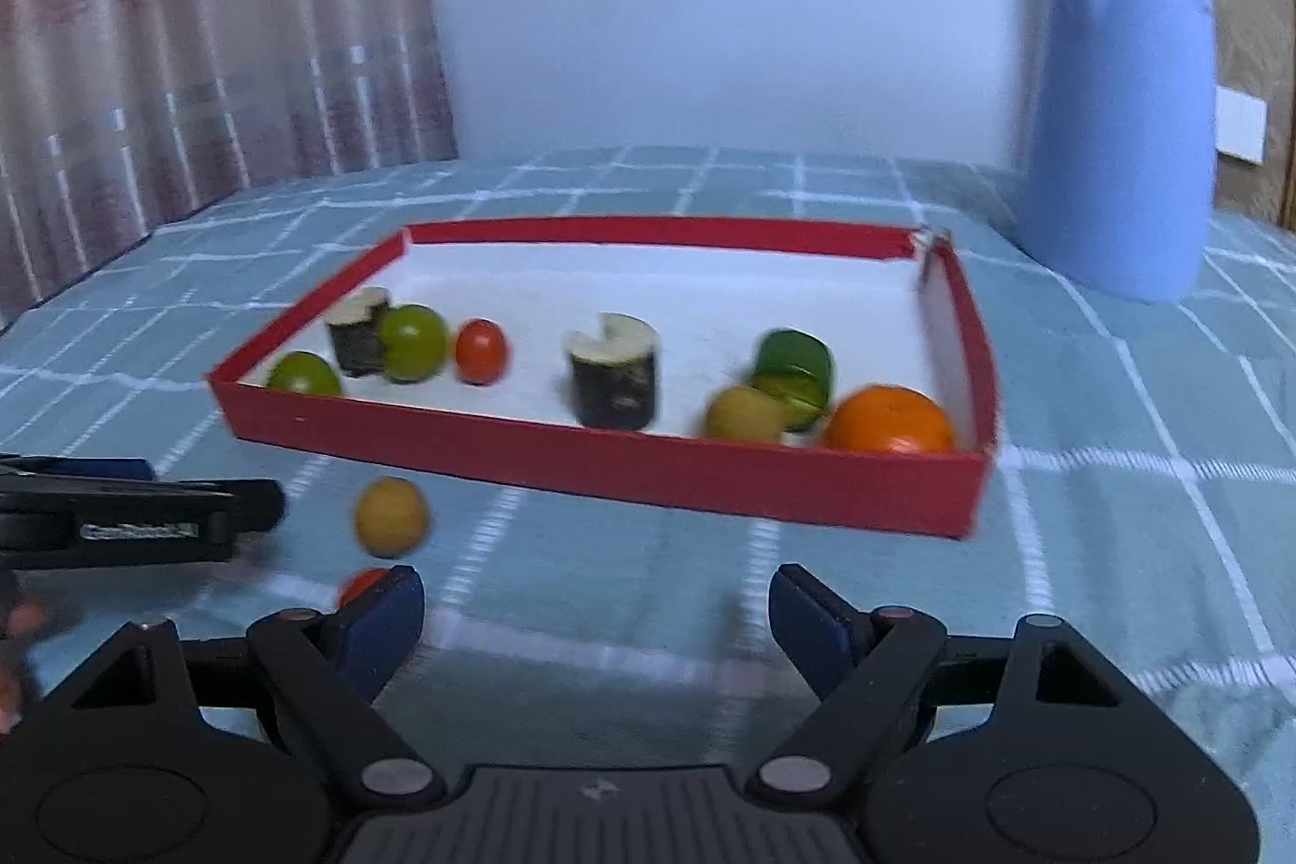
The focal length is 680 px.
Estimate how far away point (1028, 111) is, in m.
0.795
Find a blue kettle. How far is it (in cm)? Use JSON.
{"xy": [1115, 201], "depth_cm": 31.0}
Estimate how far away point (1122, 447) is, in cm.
21.6
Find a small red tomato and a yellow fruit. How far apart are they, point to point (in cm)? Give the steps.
Small red tomato: at (481, 353), depth ≈ 28.8 cm
Yellow fruit: at (390, 516), depth ≈ 20.9 cm
Gap across the image ≈ 6.1 cm
Depth gap = 28.8 - 20.9 = 7.9 cm
Total distance = sqrt(gap across the image^2 + depth gap^2) = sqrt(6.1^2 + 7.9^2) = 10.0 cm
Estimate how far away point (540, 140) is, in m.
1.300
